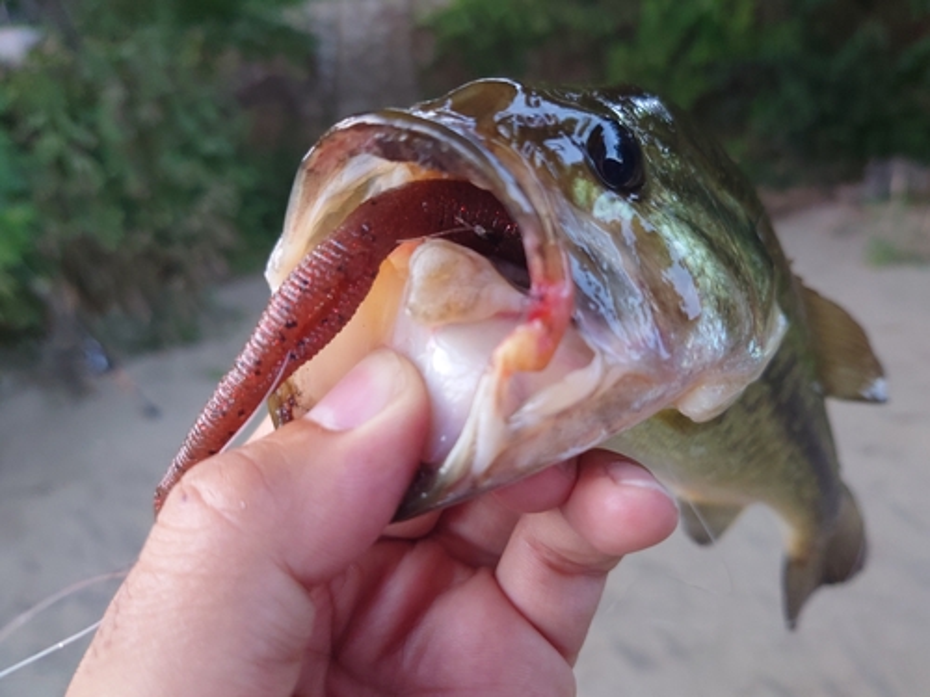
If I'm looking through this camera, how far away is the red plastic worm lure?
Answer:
~19.0 cm
